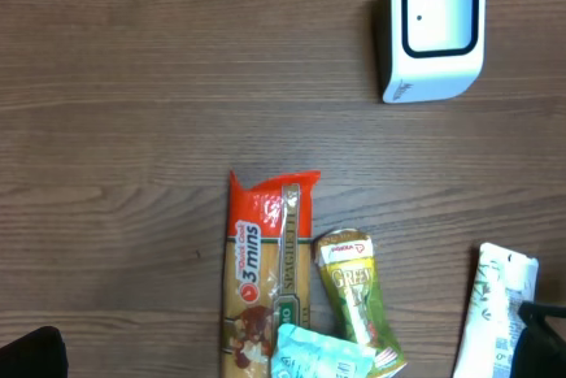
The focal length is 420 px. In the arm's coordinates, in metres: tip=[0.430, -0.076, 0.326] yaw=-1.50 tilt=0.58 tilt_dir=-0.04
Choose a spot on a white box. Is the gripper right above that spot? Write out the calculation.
White box: pixel (430, 1)
Spot straight below the gripper: (254, 278)
Error right in the image ≈ 0.153 m
Error up in the image ≈ 0.251 m
Image right, in the arm's axes = (cos(yaw), sin(yaw)) = (cos(-1.50), sin(-1.50)) = (0.071, -0.997)
Image up, in the arm's axes = (-sin(yaw), cos(yaw)) = (0.997, 0.071)
Move = error right × image right + error up × image up = 0.153 × (0.071, -0.997) + 0.251 × (0.997, 0.071) = (0.261, -0.135) m
New position = tip + move = (0.430, -0.076) + (0.261, -0.135) = (0.691, -0.211) m
Distance to move = √(0.261² + (-0.135)²) = 0.294 m
Lined up (within 0.02 m)? 0.294 ≥ 0.02, so no
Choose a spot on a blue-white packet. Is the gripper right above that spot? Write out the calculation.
Blue-white packet: pixel (321, 364)
Spot straight below the gripper: (254, 278)
Error right in the image ≈ 0.057 m
Error up in the image ≈ -0.069 m
Image right, in the arm's axes = (cos(yaw), sin(yaw)) = (cos(-1.50), sin(-1.50)) = (0.071, -0.997)
Image up, in the arm's axes = (-sin(yaw), cos(yaw)) = (0.997, 0.071)
Move = error right × image right + error up × image up = 0.057 × (0.071, -0.997) + (-0.069) × (0.997, 0.071) = (-0.065, -0.062) m
New position = tip + move = (0.430, -0.076) + (-0.065, -0.062) = (0.365, -0.138) m
Distance to move = √((-0.065)² + (-0.062)²) = 0.090 m
Lined up (within 0.02 m)? 0.090 ≥ 0.02, so no
